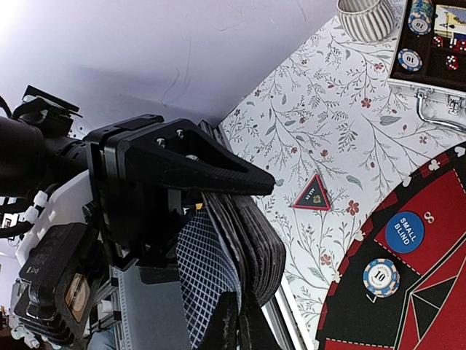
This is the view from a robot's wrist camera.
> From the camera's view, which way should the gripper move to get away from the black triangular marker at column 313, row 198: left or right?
Left
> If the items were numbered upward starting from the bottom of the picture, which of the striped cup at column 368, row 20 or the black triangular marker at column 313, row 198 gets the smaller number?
The black triangular marker
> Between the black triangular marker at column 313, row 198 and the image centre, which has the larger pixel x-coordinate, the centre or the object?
The object
